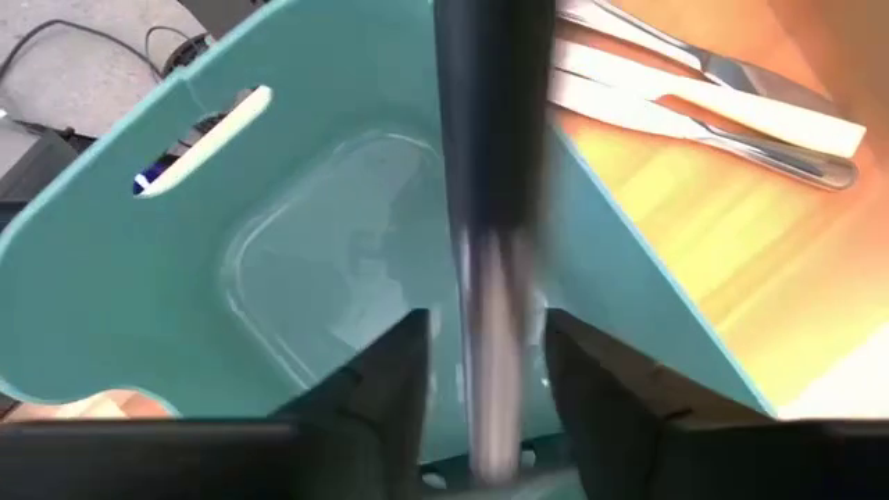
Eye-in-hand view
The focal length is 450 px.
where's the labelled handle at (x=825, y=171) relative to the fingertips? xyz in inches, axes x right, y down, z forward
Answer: (8.3, -2.7, 6.0)
